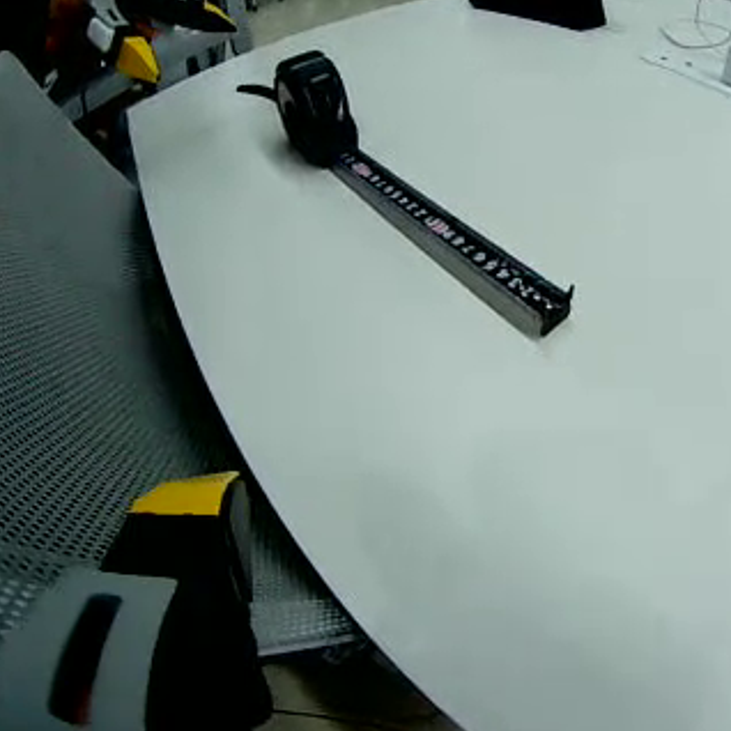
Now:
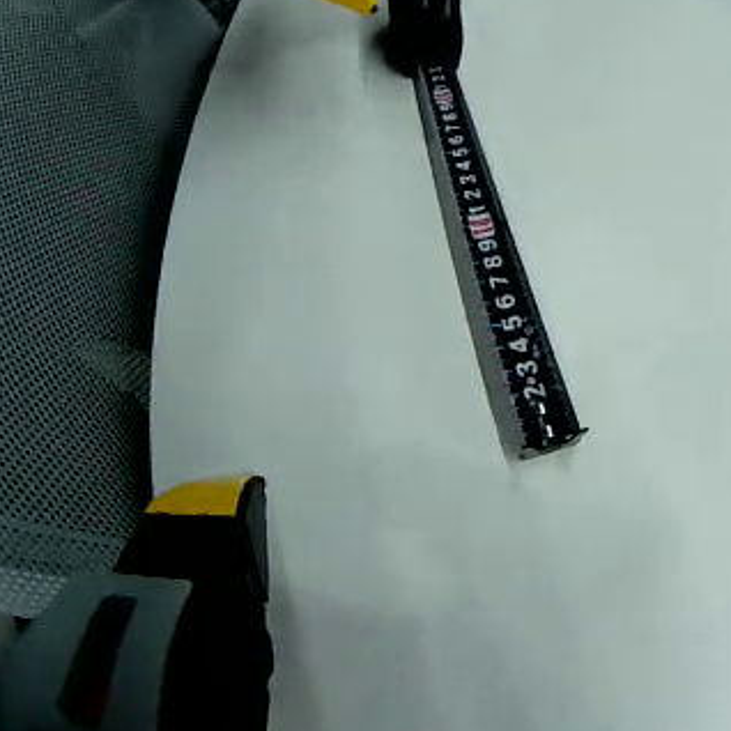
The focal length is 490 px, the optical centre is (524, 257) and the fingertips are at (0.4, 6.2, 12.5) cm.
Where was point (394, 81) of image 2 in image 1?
[317, 174]
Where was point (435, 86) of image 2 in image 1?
[351, 165]
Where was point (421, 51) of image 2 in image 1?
[331, 146]
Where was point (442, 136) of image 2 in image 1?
[378, 191]
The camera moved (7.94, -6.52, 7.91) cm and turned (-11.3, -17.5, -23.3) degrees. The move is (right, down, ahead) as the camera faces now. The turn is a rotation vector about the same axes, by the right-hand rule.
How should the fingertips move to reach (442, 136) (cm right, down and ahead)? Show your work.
Match in image 1: (378, 191)
Lens distortion: small
With the camera's turn undone = (378, 191) rotated by (11.3, 17.5, 23.3) degrees = (583, 70)
Shift in x = 583 − 442 = 141 px
Pixels from centre = 583 − 524 = 59 px
Depth = (focal length × move right − pixels from centre × move ahead) ÷ shift = (490 × 7.94 − 59 × 7.91) ÷ 141 = (3890.6 − 466.69) ÷ 141 = 3423.91 ÷ 141 = 24.3 cm
Right of the camera ≈ -4.2 cm
Down from the camera ≈ -6.2 cm
Offset = (right, down, depth) − fingertips = (-4.2, -6.2, 24.3) − (0.4, 6.2, 12.5) = (-4.6, -12.4, 11.8) cm
Between the fingers? no
